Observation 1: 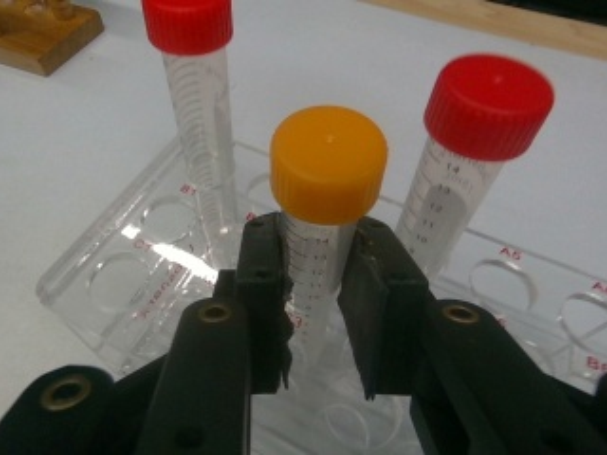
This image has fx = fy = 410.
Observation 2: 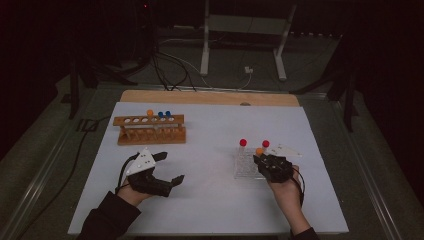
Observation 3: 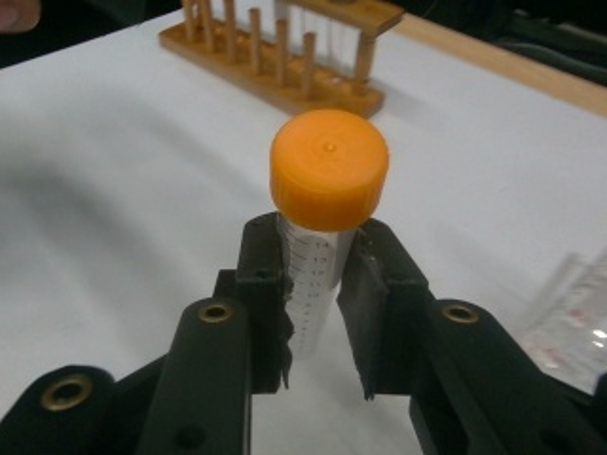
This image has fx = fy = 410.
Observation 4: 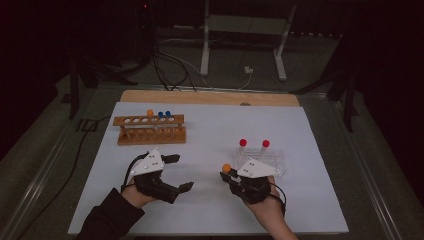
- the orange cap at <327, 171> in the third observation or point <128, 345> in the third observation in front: The orange cap at <327, 171> in the third observation
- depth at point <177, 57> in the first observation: 0.10 m
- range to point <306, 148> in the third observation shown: 0.06 m
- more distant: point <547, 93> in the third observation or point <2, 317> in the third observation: Point <547, 93> in the third observation
